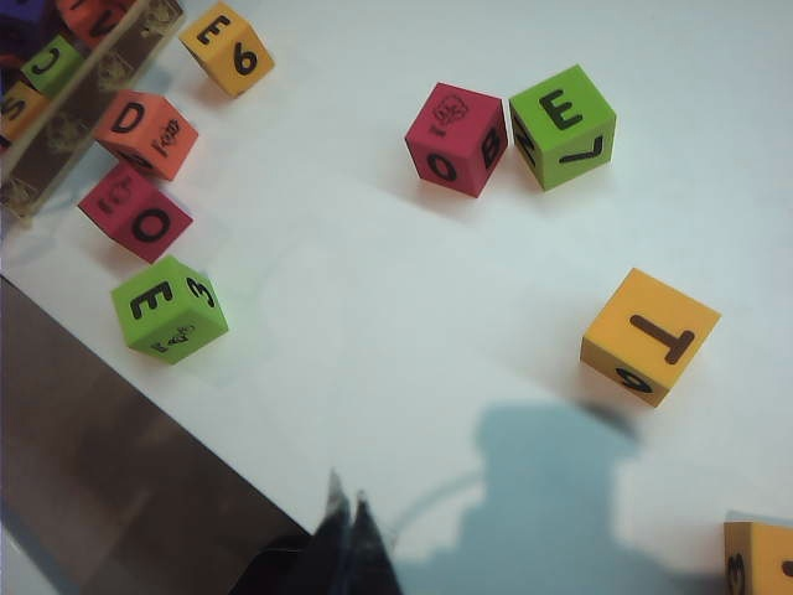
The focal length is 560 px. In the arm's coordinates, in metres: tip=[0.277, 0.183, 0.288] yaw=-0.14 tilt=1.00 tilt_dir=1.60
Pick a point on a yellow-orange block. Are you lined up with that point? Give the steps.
Yellow-orange block: at (646, 335)
Going straight down, the gripper lands at: (503, 547)
Error right in the image ≈ 0.085 m
Error up in the image ≈ 0.103 m
Image right, in the arm's axes = (cos(yaw), sin(yaw)) = (cos(-0.14), sin(-0.14)) = (0.990, -0.140)
Image up, in the arm's axes = (-sin(yaw), cos(yaw)) = (0.140, 0.990)
Move = error right × image right + error up × image up = 0.085 × (0.990, -0.140) + 0.103 × (0.140, 0.990) = (0.099, 0.090) m
Target = tip + move = (0.277, 0.183) + (0.099, 0.090) = (0.376, 0.273) m
Length of the move = √(0.099² + 0.090²) = 0.134 m
Lined up (within 0.02 m)? 0.134 ≥ 0.02, so no
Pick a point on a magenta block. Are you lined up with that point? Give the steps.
Magenta block: at (455, 139)
Going straight down, the gripper lands at: (503, 547)
Error right in the image ≈ -0.014 m
Error up in the image ≈ 0.249 m
Image right, in the arm's axes = (cos(yaw), sin(yaw)) = (cos(-0.14), sin(-0.14)) = (0.990, -0.140)
Image up, in the arm's axes = (-sin(yaw), cos(yaw)) = (0.140, 0.990)
Move = error right × image right + error up × image up = -0.014 × (0.990, -0.140) + 0.249 × (0.140, 0.990) = (0.021, 0.248) m
Target = tip + move = (0.277, 0.183) + (0.021, 0.248) = (0.298, 0.431) m
Length of the move = √(0.021² + 0.248²) = 0.249 m
Lined up (within 0.02 m)? 0.249 ≥ 0.02, so no
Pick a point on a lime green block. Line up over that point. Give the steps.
Lime green block: at (563, 118)
Going straight down, the gripper lands at: (503, 547)
Error right in the image ≈ 0.056 m
Error up in the image ≈ 0.253 m
Image right, in the arm's axes = (cos(yaw), sin(yaw)) = (cos(-0.14), sin(-0.14)) = (0.990, -0.140)
Image up, in the arm's axes = (-sin(yaw), cos(yaw)) = (0.140, 0.990)
Move = error right × image right + error up × image up = 0.056 × (0.990, -0.140) + 0.253 × (0.140, 0.990) = (0.091, 0.243) m
Target = tip + move = (0.277, 0.183) + (0.091, 0.243) = (0.368, 0.426) m
Length of the move = √(0.091² + 0.243²) = 0.259 m
Lined up already (within 0.02 m)? 0.259 ≥ 0.02, so no
